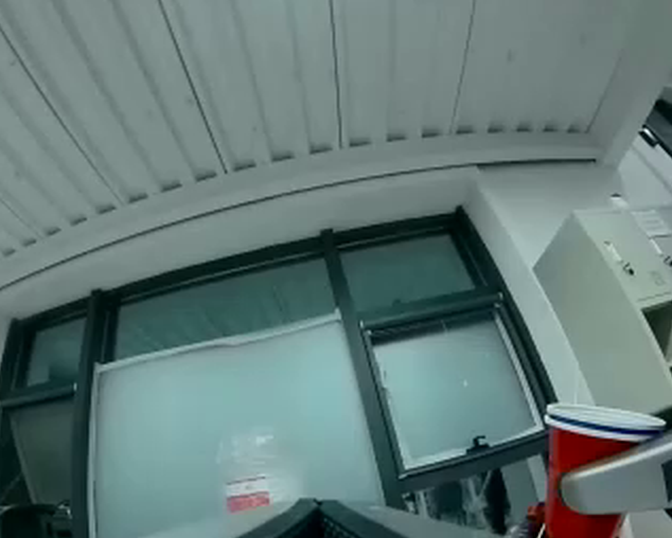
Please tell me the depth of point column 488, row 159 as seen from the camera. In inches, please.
79 in
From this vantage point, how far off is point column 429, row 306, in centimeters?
171 cm
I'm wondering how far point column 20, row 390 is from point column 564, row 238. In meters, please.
3.30 m
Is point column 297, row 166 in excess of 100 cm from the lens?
yes
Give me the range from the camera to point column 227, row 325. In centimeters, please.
190 cm
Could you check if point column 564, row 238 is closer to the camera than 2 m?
yes
